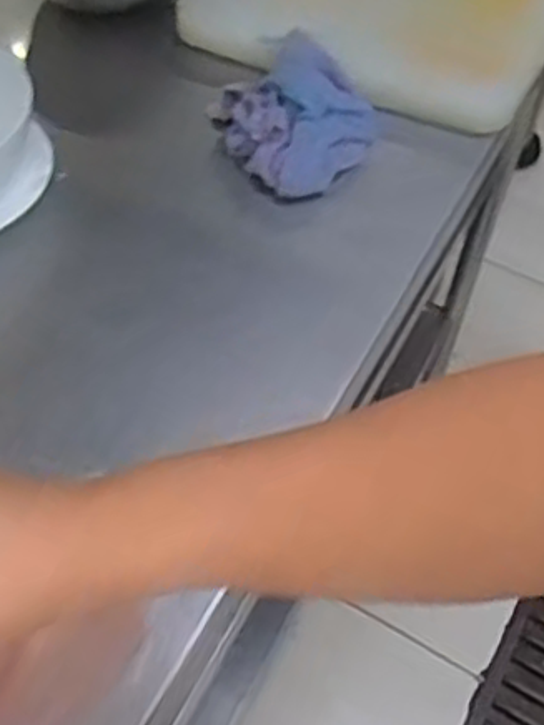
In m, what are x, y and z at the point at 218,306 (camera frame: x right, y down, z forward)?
(-0.042, -0.043, 0.721)

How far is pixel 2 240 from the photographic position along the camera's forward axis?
0.78 m

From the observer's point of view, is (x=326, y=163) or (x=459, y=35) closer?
(x=326, y=163)

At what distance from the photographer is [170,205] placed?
804 mm

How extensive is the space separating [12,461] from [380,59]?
0.52 meters

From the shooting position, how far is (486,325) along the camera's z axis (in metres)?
1.83

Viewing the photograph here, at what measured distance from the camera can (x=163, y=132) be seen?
87.1 cm

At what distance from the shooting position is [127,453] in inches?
24.76

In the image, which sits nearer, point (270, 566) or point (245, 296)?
point (270, 566)

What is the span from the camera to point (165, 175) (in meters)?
0.83

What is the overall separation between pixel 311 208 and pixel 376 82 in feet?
0.58

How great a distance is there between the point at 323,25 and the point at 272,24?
52mm

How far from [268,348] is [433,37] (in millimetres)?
419

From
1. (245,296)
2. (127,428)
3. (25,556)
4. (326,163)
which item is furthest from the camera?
(326,163)

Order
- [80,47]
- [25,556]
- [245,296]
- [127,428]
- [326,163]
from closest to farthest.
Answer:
[25,556] < [127,428] < [245,296] < [326,163] < [80,47]

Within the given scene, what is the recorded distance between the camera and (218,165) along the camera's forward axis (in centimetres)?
81.8

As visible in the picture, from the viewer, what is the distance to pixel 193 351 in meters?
0.69

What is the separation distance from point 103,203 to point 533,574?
22.71 inches

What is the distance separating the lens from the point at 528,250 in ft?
7.09

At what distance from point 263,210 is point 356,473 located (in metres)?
0.47

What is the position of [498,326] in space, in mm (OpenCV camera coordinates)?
(434, -70, 1834)

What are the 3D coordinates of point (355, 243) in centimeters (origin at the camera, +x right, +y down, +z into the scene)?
(6.8, -9.9, 77.5)

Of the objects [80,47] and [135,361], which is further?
[80,47]
